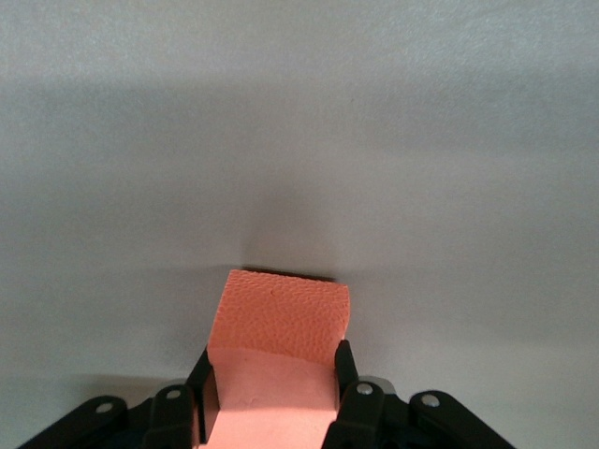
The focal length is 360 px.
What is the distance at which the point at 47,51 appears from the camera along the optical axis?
6.06 inches

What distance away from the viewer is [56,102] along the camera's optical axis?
162 millimetres

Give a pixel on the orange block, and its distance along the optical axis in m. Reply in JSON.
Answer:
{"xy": [276, 347], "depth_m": 0.133}

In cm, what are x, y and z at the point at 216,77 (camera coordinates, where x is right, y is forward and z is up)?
(-3.7, 15.7, 6.5)

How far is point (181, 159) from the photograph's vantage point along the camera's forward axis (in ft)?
0.560

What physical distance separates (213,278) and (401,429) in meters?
0.123

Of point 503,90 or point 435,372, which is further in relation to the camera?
point 435,372

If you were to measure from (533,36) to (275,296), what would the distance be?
0.153 meters

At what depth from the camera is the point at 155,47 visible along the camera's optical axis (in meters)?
0.152

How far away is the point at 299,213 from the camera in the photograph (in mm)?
180

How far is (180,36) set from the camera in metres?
0.151

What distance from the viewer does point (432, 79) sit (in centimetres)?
15.5

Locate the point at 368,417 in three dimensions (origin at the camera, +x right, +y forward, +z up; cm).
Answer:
(1.8, 9.9, -5.3)

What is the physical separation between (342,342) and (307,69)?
0.118m

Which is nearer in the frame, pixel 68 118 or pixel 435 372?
pixel 68 118

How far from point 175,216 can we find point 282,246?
0.183 feet

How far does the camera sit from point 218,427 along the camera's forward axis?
0.143m
